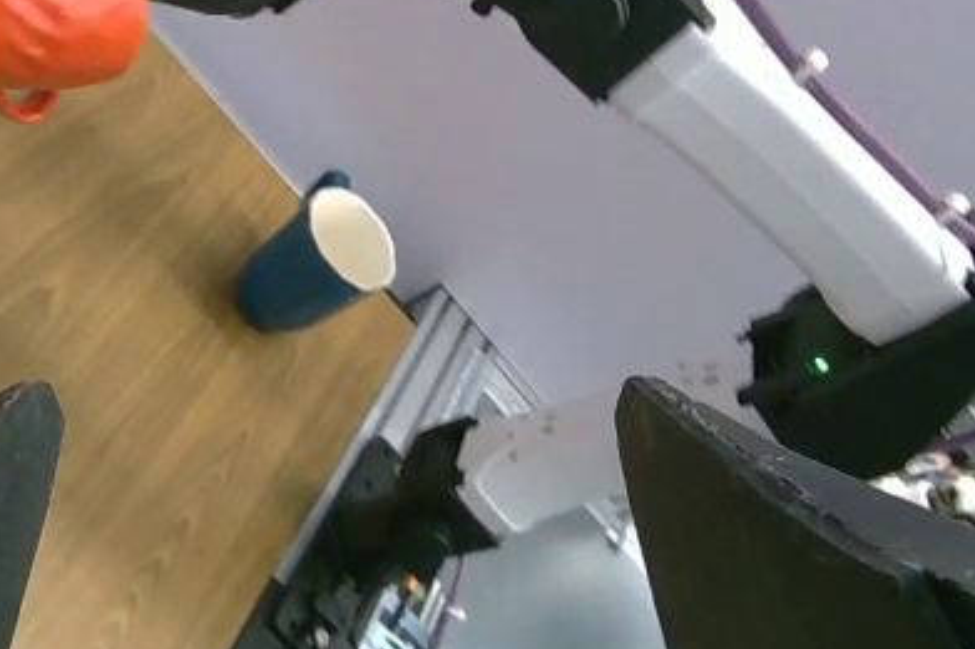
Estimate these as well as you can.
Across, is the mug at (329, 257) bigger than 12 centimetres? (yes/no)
no
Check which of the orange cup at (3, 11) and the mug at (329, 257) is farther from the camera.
the mug
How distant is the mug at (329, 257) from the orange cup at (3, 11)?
0.419 metres
